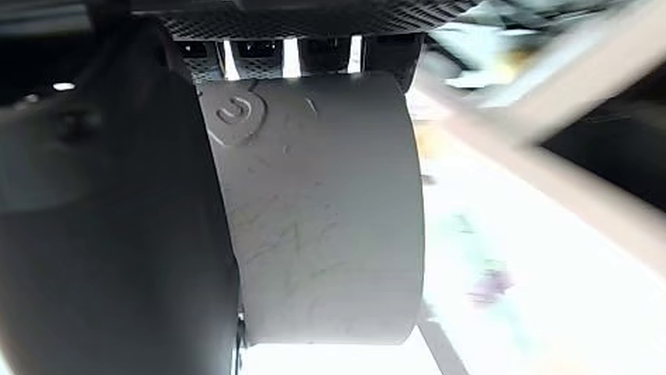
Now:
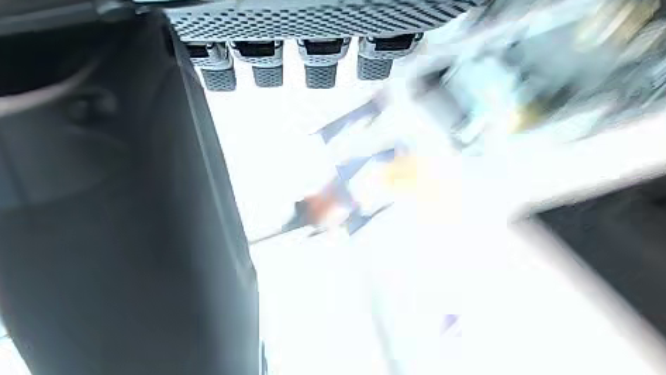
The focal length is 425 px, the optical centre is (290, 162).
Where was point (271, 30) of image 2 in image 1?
on the gripper
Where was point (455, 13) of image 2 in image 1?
on the gripper
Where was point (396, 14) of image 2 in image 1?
on the gripper
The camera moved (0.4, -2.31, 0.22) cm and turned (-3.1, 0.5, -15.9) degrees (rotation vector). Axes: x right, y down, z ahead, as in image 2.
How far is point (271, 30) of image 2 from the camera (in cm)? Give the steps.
In image 1: it moves with the camera, so can't triangulate
Depth by eye ≈ 8.8 cm
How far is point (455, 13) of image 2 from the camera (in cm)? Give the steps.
In image 1: it moves with the camera, so can't triangulate
Depth by eye ≈ 7.6 cm
